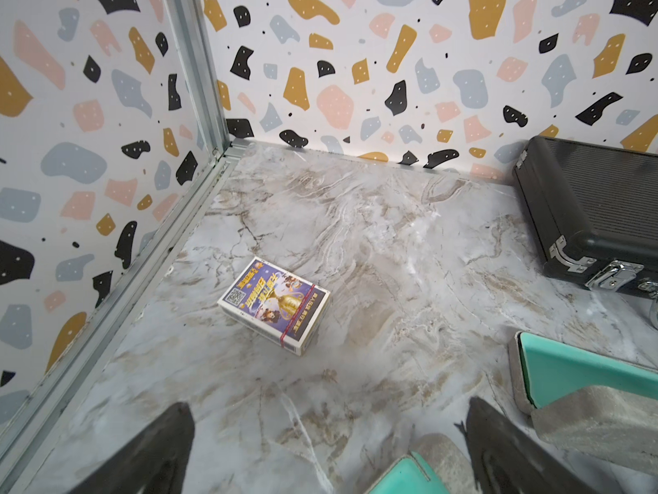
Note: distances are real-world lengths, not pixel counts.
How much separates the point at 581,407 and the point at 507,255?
0.195 m

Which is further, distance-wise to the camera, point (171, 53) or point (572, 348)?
point (171, 53)

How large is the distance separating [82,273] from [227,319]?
0.570ft

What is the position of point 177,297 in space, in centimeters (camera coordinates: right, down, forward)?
(-15.1, 4.7, 27.5)

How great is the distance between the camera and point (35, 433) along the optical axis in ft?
0.692

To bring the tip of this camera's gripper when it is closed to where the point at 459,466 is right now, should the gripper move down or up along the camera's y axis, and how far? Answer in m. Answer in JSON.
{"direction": "down", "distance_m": 0.046}

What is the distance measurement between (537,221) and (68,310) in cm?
53.8

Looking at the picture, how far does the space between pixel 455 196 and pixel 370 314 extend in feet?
0.759

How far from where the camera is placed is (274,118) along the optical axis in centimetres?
46.8

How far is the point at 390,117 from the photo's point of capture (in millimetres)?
434

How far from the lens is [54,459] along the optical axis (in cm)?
18.8

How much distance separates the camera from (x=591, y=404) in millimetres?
162

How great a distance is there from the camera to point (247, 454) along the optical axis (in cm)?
19.6

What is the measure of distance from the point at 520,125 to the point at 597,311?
10.10 inches

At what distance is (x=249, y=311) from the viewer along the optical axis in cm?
24.7

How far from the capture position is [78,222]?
28.4 centimetres

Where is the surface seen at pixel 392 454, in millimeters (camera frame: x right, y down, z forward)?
(47, 144, 201)

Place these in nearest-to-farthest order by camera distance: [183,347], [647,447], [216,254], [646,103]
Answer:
[647,447] < [183,347] < [216,254] < [646,103]

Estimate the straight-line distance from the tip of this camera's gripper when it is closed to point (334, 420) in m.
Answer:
0.140

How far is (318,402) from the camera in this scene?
220mm

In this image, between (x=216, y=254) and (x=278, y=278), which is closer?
(x=278, y=278)

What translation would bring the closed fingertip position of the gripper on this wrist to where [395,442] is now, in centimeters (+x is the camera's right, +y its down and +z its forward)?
(5.0, 8.5, 11.2)

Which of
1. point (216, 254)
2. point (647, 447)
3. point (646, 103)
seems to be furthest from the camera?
point (646, 103)

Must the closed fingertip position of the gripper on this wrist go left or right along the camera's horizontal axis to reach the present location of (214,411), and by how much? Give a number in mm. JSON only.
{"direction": "left", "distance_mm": 89}

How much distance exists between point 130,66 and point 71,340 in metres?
0.290

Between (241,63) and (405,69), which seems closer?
(405,69)

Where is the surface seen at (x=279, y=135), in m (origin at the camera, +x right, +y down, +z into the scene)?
(-0.087, -0.180, 0.487)
